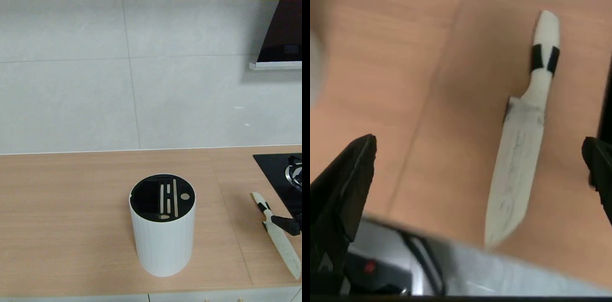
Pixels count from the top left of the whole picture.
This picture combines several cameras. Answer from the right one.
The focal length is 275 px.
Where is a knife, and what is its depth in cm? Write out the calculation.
Location: (520, 151)
Edges: (503, 126), (542, 135)
Span in the image = √((542 − 503)² + (135 − 126)²) = 40 px
Physical span ≈ 4.6 cm
Depth = focal length × physical span / span in the image = 275 × 4.6 / 40 = 31.6 cm
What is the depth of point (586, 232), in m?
0.308
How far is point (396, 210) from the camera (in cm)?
31.3
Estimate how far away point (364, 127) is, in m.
0.335
